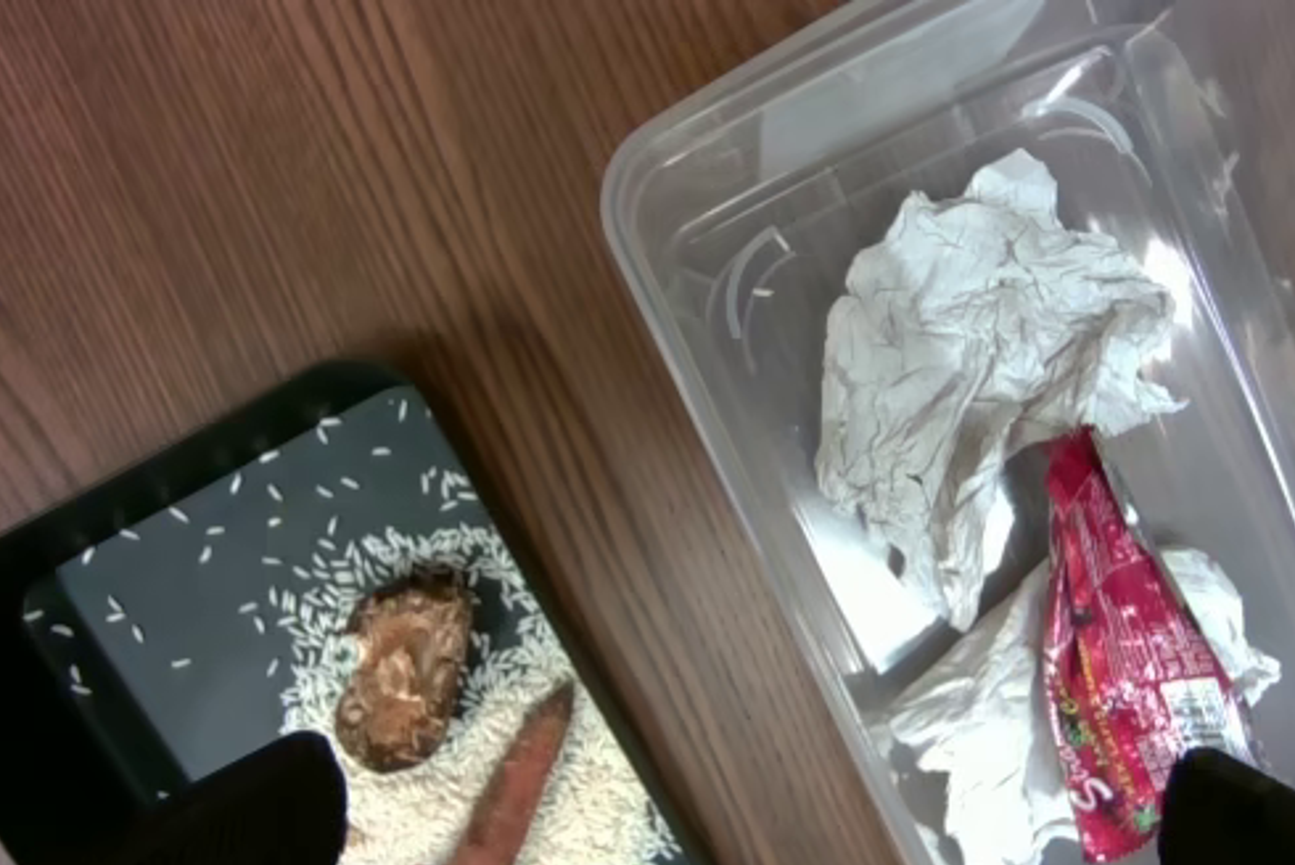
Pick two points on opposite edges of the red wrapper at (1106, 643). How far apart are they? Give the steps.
Physical size ~ 4.8 cm
Endpoints: (1044, 658), (1193, 622)
Apparent size = sqrt((1193 - 1044)**2 + (658 - 622)**2) = 153 px
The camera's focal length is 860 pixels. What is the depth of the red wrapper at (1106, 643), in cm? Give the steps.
Depth = focal length * physical size / apparent size = 860 * 4.8 / 153 = 27.0 cm
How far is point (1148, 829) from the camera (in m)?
0.28
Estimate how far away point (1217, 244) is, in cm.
29.3
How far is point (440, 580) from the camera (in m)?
0.30
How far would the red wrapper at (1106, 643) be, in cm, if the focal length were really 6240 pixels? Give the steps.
Depth = focal length * physical size / apparent size = 6240 * 4.8 / 153 = 195.8 cm
